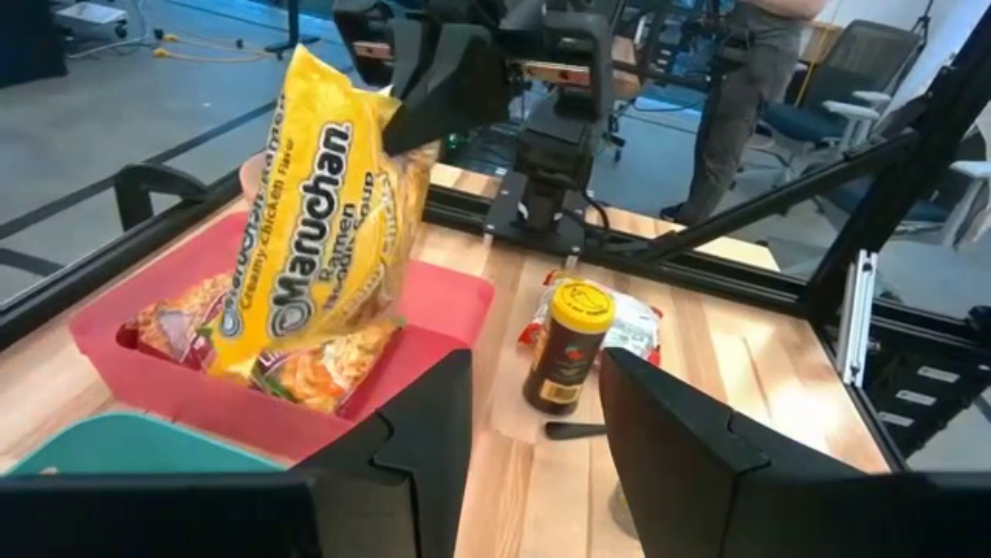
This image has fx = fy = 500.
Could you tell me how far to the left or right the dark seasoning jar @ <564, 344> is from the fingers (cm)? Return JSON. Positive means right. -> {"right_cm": 3.8}
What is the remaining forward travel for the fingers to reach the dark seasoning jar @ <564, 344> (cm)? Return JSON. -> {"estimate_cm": 24.2}
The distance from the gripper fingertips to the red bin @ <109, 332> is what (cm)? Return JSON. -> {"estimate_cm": 37.1}
